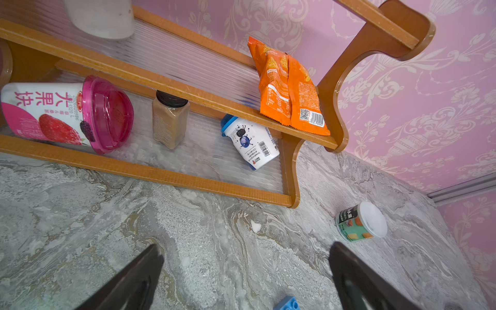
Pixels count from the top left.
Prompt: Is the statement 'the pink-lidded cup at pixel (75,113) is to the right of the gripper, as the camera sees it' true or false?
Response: false

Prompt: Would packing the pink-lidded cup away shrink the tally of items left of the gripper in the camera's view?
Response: yes

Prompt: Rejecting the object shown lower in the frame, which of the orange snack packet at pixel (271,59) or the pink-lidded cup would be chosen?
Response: the orange snack packet

